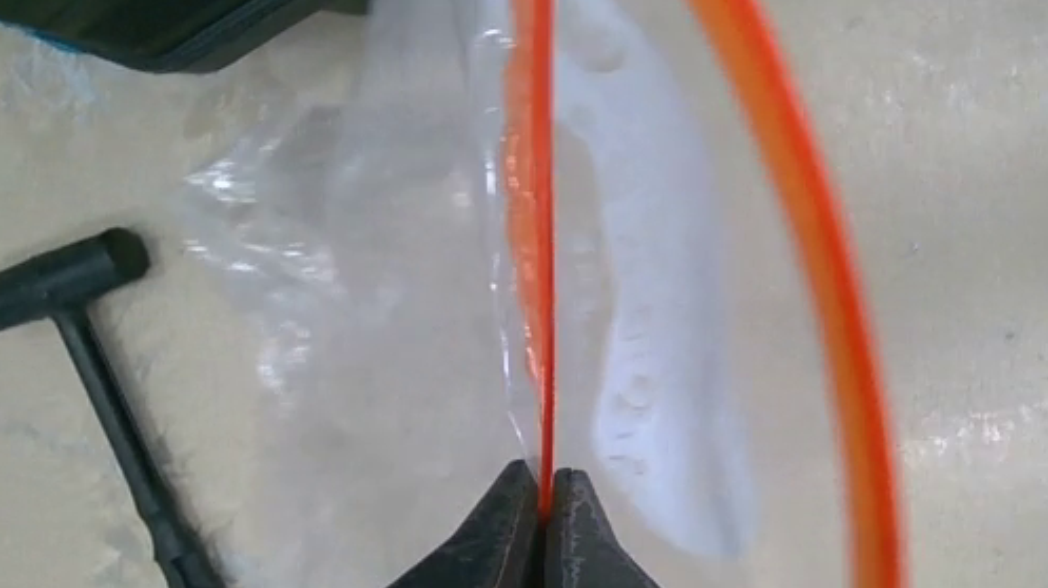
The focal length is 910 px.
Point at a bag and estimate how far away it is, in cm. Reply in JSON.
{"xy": [513, 300], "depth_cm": 33.4}
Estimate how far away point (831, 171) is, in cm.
30.5
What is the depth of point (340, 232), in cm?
34.2
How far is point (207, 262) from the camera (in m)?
0.354
